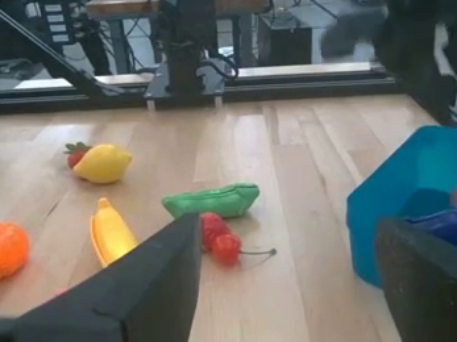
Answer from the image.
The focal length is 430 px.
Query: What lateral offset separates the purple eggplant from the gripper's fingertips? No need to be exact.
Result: Approximately 0.15 m to the right.
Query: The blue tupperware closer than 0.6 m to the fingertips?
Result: yes
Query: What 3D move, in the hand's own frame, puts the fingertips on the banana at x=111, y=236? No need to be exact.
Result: You'd move 0.12 m to the left, 0.12 m down and 0.22 m forward.
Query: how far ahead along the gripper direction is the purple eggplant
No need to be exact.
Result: 0.22 m or so.
